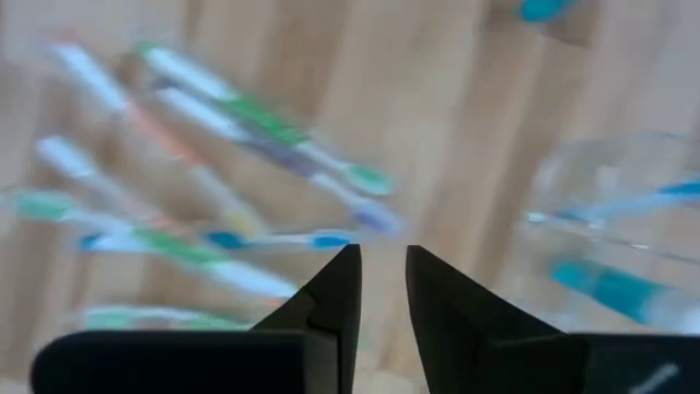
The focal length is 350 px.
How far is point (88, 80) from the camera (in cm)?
23.1
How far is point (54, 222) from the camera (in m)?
0.242
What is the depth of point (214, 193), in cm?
24.4
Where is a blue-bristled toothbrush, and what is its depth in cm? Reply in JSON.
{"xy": [373, 215], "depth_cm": 25.1}
